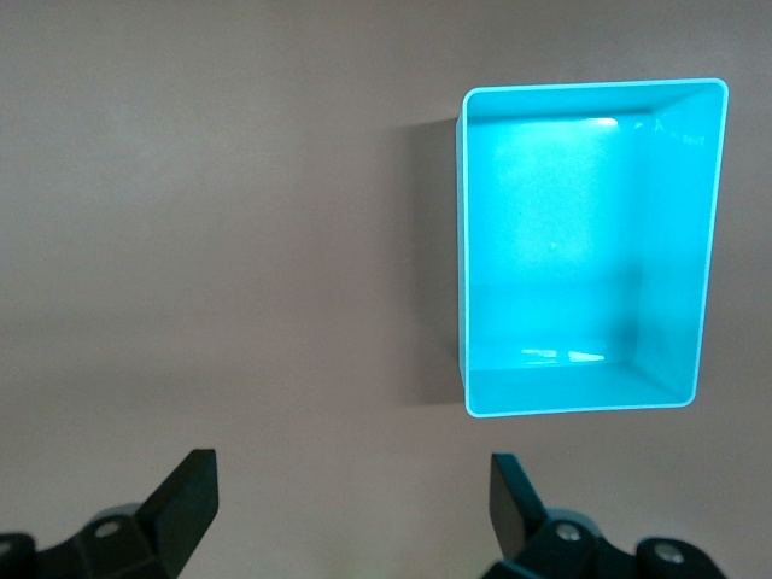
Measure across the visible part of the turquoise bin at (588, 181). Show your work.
Physical span ≈ 31.4 cm
Edge pixels: (592, 83), (596, 409)
Apparent span = √((596 − 592)² + (409 − 83)²) = 326 px
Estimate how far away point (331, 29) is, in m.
0.490
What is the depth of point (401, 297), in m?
0.554
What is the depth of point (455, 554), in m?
0.632
